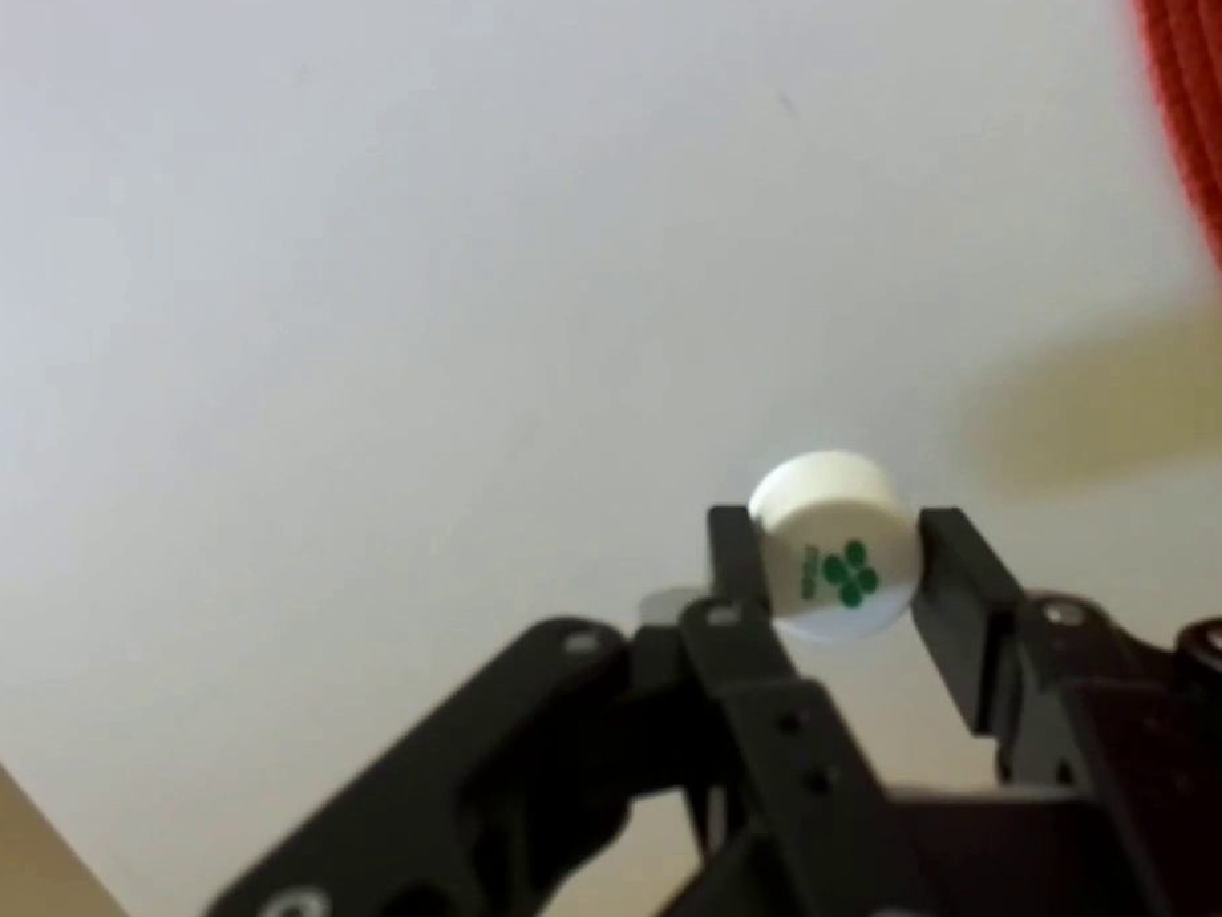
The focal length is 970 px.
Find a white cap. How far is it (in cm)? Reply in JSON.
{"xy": [833, 548], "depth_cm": 16.4}
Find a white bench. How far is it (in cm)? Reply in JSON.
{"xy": [344, 380], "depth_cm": 18.5}
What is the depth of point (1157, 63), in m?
0.152
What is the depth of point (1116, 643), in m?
0.122
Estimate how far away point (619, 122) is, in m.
0.163
